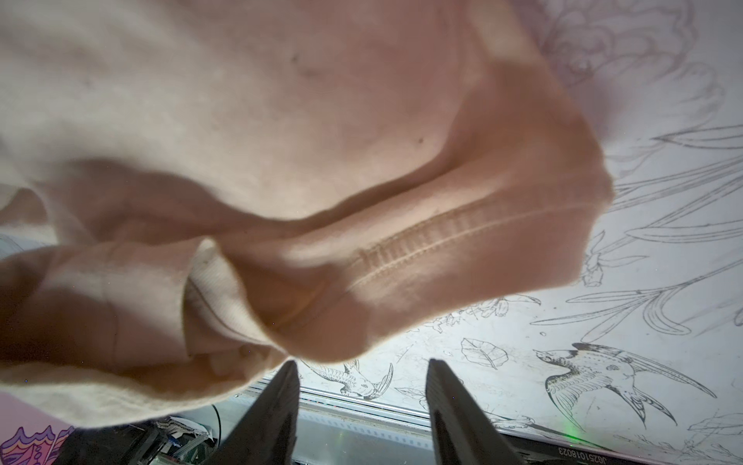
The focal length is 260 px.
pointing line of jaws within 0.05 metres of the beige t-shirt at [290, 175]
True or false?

false

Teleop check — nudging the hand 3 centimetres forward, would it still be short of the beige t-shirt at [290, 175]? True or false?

false

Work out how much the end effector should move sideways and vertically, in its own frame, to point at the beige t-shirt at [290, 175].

0.023 metres left and 0.066 metres up

